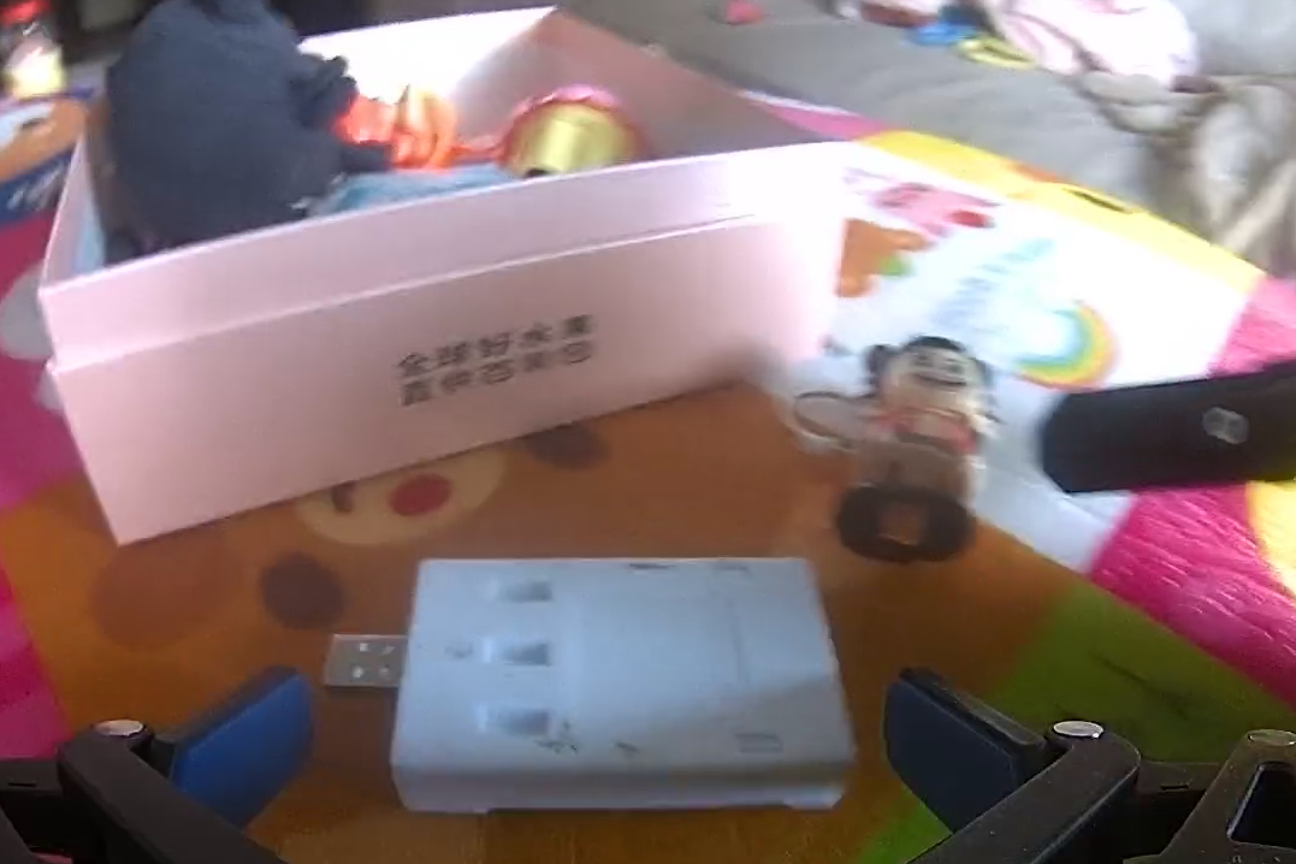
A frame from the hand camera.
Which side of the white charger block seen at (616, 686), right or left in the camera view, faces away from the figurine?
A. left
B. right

A.

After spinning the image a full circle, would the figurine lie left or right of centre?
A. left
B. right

B.

